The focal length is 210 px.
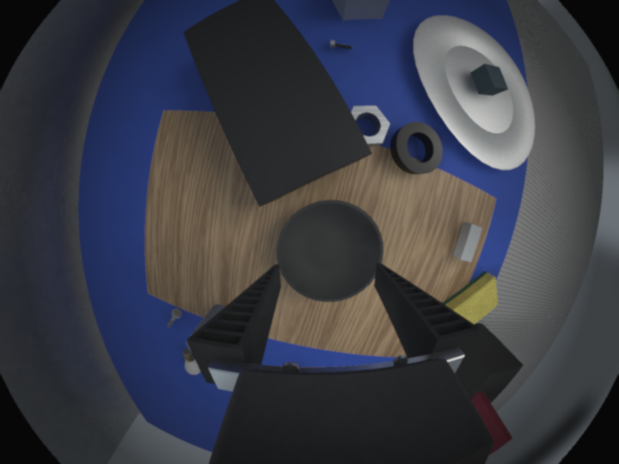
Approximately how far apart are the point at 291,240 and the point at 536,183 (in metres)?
2.075

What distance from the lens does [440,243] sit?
22.0cm

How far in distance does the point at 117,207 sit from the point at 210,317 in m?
0.217

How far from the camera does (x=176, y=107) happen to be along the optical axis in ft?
0.628

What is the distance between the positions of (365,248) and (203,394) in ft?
1.397

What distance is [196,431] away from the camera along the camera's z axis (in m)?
0.366

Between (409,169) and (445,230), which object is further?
(445,230)

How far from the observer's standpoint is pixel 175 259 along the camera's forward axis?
0.765 ft

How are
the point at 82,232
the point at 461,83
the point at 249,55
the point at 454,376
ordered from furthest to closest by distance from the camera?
the point at 82,232
the point at 461,83
the point at 249,55
the point at 454,376

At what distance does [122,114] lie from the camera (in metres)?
0.190

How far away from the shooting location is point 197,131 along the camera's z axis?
198 millimetres

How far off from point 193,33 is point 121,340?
547 mm

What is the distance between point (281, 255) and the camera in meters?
0.202

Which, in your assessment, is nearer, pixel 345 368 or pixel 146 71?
pixel 345 368

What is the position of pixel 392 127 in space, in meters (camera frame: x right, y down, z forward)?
(0.088, -0.111, 0.194)

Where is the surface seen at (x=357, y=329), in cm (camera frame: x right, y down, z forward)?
(6.1, 12.5, 24.7)

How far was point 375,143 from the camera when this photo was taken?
183 millimetres
